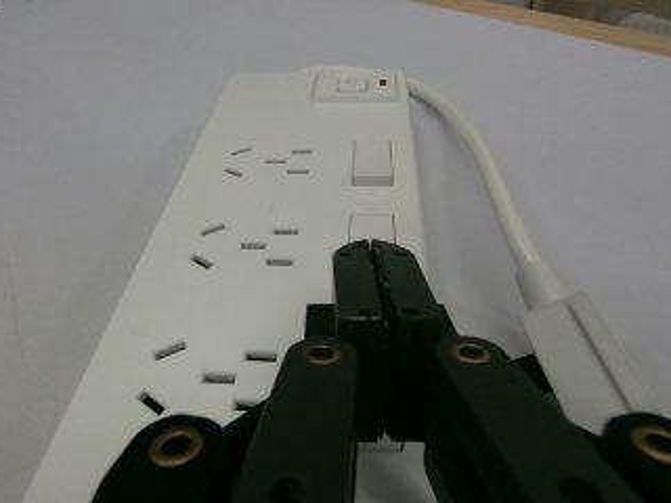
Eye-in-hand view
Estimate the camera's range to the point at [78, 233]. 18.0 cm
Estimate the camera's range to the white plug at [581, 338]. 9.9 cm
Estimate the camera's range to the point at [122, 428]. 9.8 cm
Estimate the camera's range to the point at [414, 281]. 8.6 cm
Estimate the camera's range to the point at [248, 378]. 10.6 cm
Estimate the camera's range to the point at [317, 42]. 30.6 cm
